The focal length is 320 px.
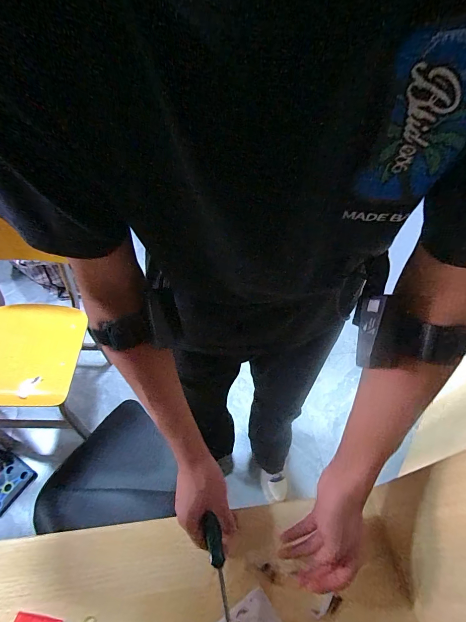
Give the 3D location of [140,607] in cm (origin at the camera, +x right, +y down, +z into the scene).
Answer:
(-11.9, 37.7, 37.5)

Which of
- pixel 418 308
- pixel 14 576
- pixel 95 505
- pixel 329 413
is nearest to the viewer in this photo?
pixel 418 308

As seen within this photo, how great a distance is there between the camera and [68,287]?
1.056 meters

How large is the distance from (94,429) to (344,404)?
995mm

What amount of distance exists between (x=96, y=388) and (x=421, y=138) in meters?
1.371

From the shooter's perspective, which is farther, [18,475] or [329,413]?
[329,413]

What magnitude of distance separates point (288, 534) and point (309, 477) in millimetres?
829

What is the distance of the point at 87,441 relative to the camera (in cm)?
105.3

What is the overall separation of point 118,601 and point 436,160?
0.562 m

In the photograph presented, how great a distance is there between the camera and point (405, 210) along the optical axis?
25.7 cm

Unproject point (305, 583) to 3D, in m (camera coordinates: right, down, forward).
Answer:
(0.086, 0.336, 0.380)

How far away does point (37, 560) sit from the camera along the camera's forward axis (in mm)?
386

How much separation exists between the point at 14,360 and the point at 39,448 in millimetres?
423

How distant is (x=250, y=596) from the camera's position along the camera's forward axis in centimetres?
38.9

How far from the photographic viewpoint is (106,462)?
1.047m

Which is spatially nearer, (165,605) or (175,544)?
(165,605)

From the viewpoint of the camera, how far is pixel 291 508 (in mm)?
456

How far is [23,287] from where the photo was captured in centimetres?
152.3

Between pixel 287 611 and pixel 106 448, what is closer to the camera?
pixel 287 611

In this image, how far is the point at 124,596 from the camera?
380 millimetres

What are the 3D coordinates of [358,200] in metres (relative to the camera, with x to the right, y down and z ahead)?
(0.093, -0.081, 0.252)

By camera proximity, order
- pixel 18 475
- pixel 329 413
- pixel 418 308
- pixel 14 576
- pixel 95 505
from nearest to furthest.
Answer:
1. pixel 418 308
2. pixel 14 576
3. pixel 95 505
4. pixel 18 475
5. pixel 329 413

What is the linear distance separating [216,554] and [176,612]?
0.300 ft
